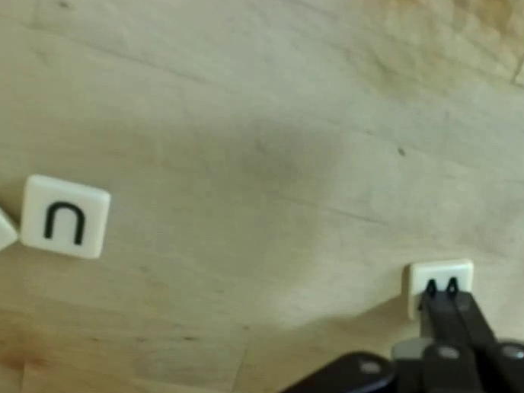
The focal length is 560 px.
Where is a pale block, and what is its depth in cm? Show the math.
Position in the image: (67, 206)
Endpoints: (56, 251), (71, 182)
Span in the image = √((71 - 56)² + (251 - 182)²) = 71 px
Actual span ≈ 1.8 cm
Distance from the camera = focal length × actual span / span in the image = 560 × 1.8 / 71 = 14.2 cm
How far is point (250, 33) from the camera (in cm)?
12.7
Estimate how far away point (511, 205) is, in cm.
16.1
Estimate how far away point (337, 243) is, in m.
0.159
